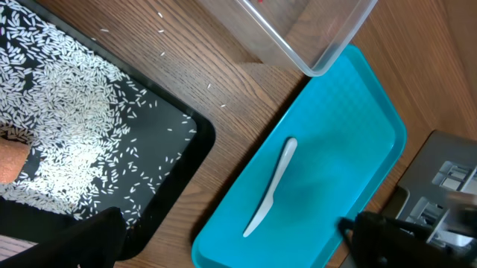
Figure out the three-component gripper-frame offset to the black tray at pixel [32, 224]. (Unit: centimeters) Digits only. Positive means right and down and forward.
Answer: [-20.2, +11.0, +10.1]
